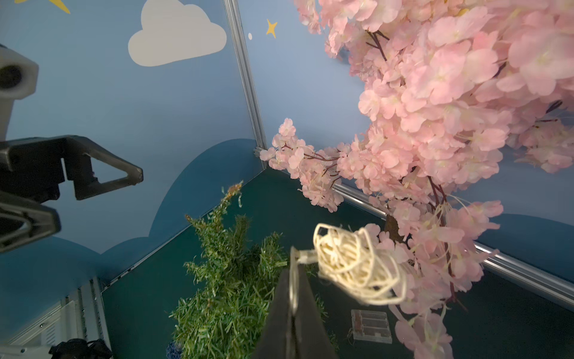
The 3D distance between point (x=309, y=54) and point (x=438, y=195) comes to 494 millimeters.
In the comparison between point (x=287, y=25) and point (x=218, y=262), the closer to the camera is point (x=218, y=262).
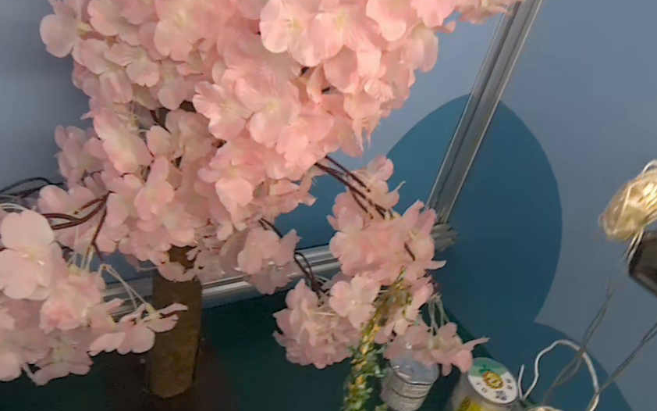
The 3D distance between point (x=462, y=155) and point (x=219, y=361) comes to 506 millimeters.
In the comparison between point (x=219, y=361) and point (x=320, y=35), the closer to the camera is point (x=320, y=35).
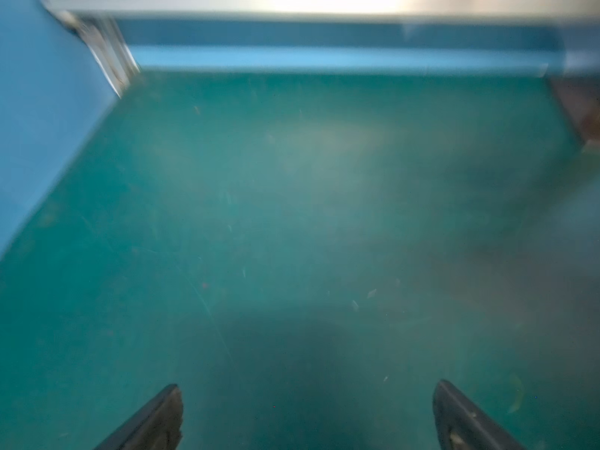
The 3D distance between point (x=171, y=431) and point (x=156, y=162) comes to 235 millimeters.
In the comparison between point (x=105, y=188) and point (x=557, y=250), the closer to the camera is point (x=557, y=250).
